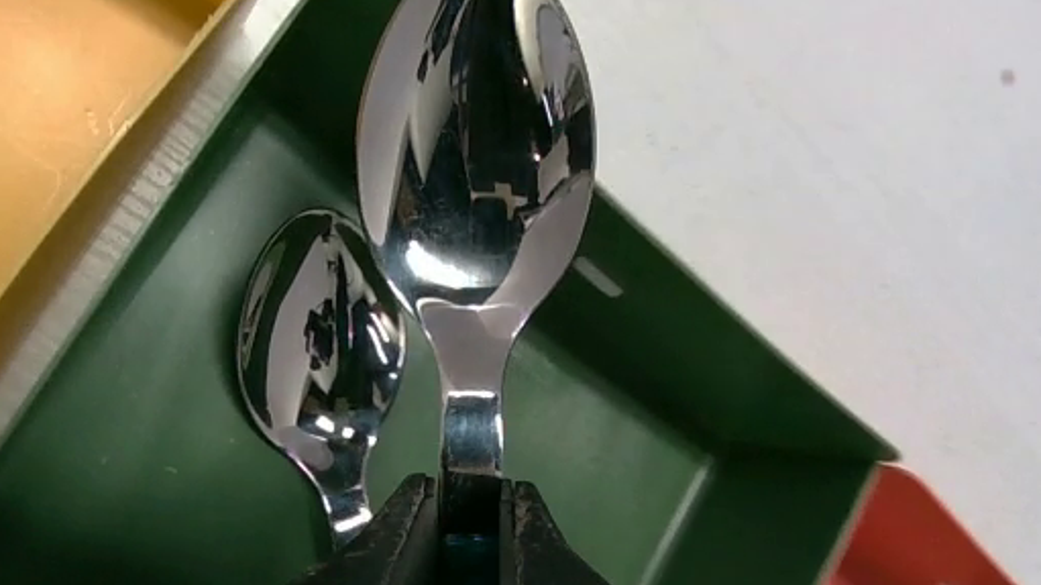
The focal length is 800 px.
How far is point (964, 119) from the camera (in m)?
0.32
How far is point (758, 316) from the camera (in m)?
0.28
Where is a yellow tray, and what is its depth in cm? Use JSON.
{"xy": [23, 29], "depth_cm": 17.2}
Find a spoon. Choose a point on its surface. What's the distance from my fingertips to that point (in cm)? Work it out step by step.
Where the fingertips would meet: at (471, 495), depth ≈ 14.9 cm
Spoon: at (322, 337), depth ≈ 19.0 cm
Forward = object depth - fingertip depth = 19.0 - 14.9 = 4.1 cm
Right of the fingertips ≈ -3.7 cm
Down from the fingertips ≈ -3.3 cm
Total distance = sqrt(forward^2 + right^2 + down^2) = sqrt(4.1^2 + (-3.7)^2 + (-3.3)^2) = 6.4 cm
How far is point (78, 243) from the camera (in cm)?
17.6
